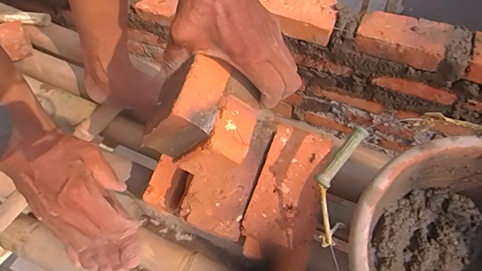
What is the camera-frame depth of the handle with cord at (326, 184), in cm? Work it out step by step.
Edge pixels: (360, 126), (321, 245)
Actual size across the line of sight: about 13.7 cm
Size in pixels = sqrt((360 - 321)^2 + (245 - 126)^2) = 125 px
Focal length: about 350 px
Distance from the camera = focal length * actual size / size in pixels = 350 * 13.7 / 125 = 38.4 cm
